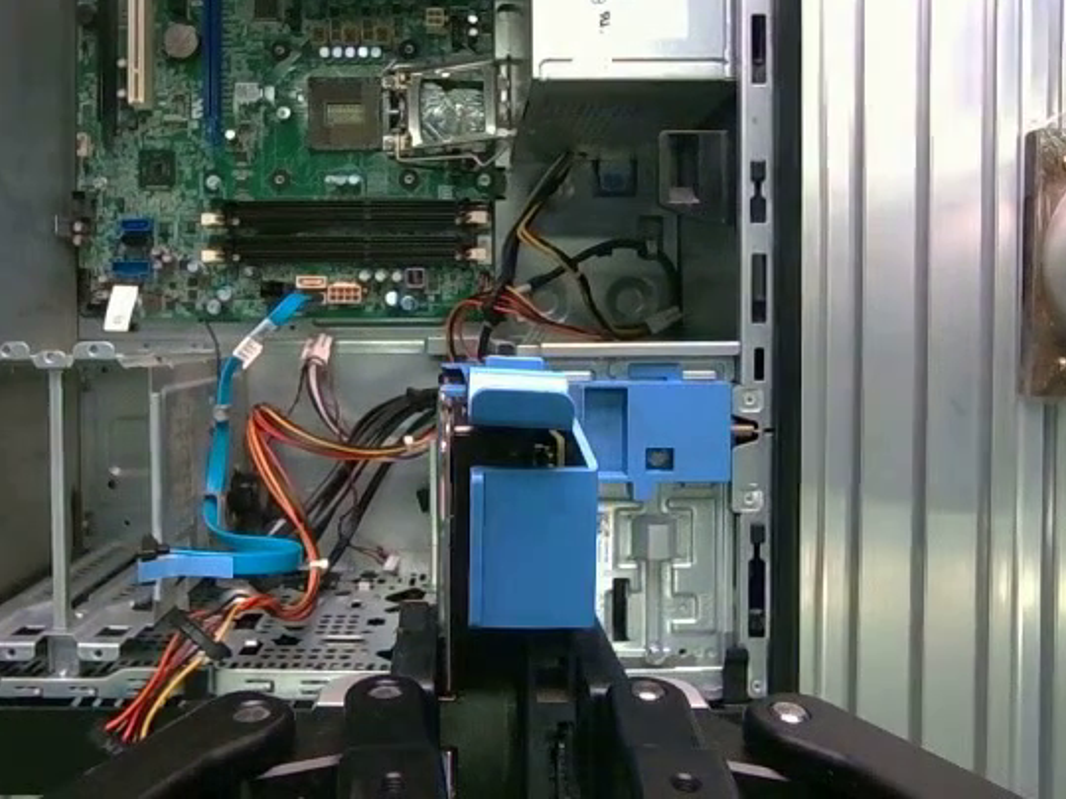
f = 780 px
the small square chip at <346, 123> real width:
4.1 cm
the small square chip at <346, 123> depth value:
44.6 cm
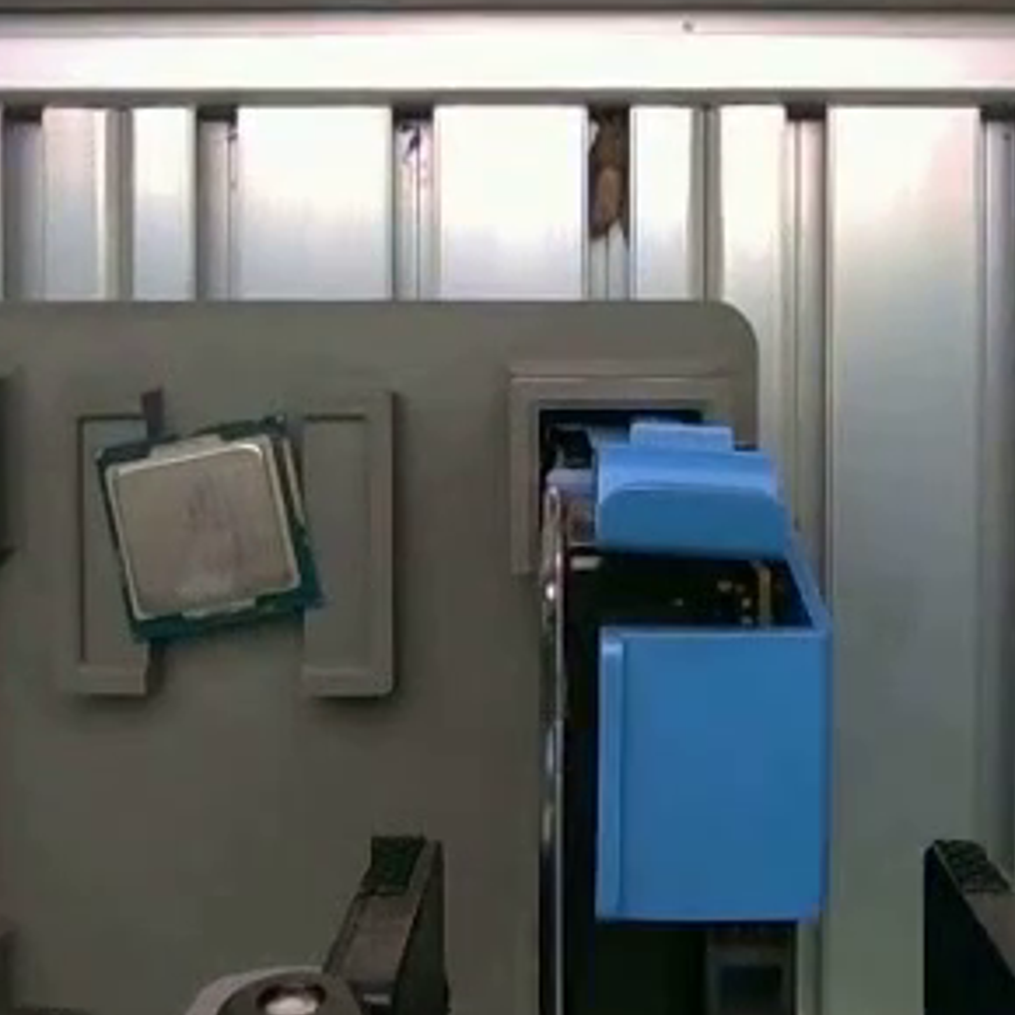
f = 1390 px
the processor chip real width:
3.6 cm
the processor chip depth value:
26.1 cm
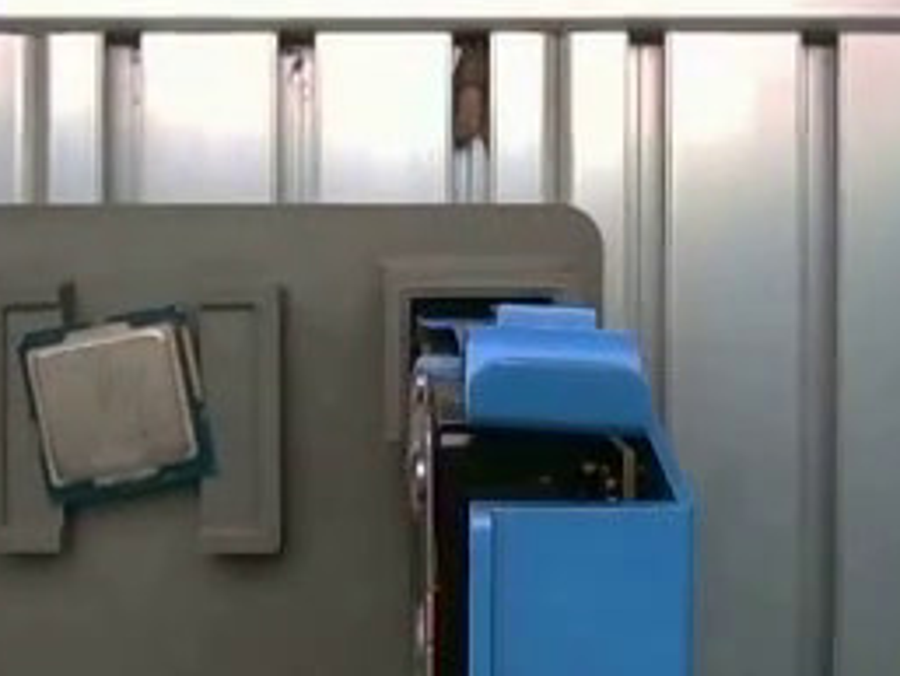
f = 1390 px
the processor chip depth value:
29.6 cm
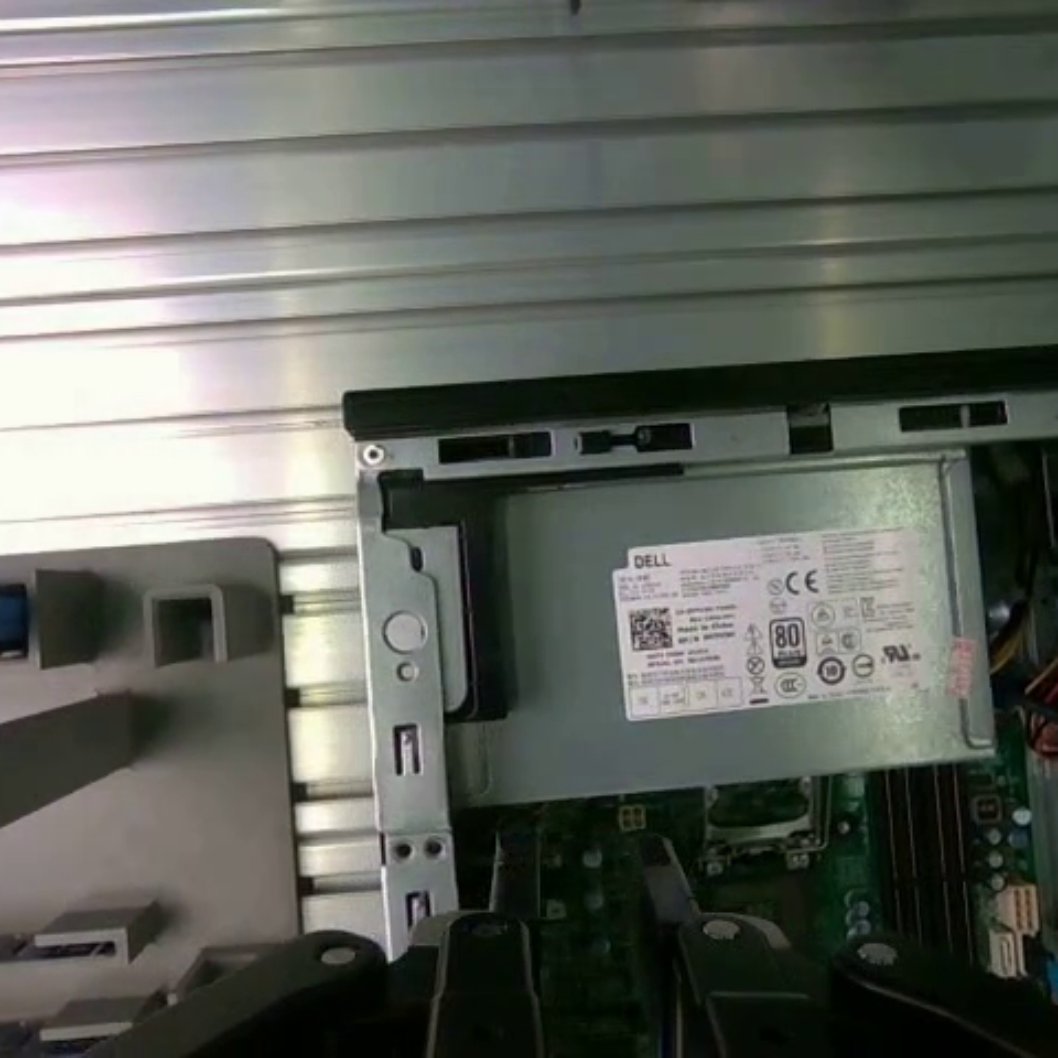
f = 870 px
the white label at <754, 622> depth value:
21.7 cm
